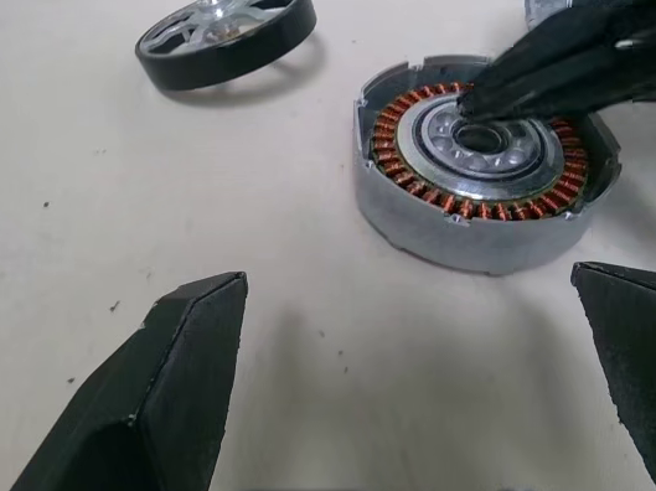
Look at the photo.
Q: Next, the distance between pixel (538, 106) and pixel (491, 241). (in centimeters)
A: About 4.0 cm.
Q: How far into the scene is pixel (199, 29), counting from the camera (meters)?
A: 0.196 m or so.
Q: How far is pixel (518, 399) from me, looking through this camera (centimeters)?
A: Roughly 12.4 cm from the viewpoint.
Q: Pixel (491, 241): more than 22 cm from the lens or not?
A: no
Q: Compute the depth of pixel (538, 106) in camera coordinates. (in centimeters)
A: Roughly 13.3 cm.
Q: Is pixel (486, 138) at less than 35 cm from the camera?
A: yes
